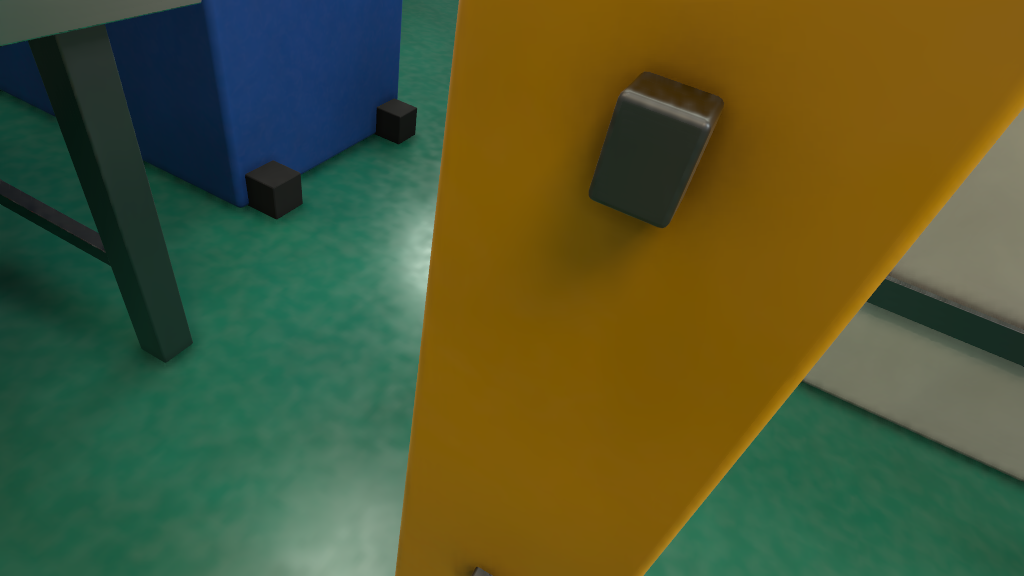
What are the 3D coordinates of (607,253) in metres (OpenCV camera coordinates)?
(0.040, -0.014, 0.238)

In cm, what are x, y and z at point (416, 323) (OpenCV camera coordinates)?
(-26.3, 9.8, 158.0)

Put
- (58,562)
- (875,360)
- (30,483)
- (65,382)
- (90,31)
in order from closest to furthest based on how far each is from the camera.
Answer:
(90,31) → (58,562) → (30,483) → (65,382) → (875,360)

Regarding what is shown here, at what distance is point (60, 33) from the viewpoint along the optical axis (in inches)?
30.41

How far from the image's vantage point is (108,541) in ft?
3.424

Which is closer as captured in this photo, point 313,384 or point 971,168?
point 971,168

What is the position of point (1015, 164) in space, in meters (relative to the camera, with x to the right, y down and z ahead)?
(1.027, -0.252, 1.169)

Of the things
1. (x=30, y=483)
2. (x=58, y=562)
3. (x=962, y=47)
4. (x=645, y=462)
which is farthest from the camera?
(x=30, y=483)

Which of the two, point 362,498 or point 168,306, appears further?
point 168,306

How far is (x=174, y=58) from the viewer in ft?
5.081

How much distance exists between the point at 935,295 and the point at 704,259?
147.1 centimetres

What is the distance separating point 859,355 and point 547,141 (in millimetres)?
1632

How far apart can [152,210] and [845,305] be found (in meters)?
1.249

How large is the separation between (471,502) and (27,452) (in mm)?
1197

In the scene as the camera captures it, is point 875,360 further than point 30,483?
Yes

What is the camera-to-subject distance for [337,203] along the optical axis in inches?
75.52

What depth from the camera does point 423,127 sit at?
241.7cm

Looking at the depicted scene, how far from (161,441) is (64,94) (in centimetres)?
69.2

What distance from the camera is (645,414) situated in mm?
279

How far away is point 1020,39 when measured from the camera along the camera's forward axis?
0.147 meters

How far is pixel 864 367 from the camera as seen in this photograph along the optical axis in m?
1.559

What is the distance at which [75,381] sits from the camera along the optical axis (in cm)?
126.6

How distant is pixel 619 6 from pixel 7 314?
5.622 ft
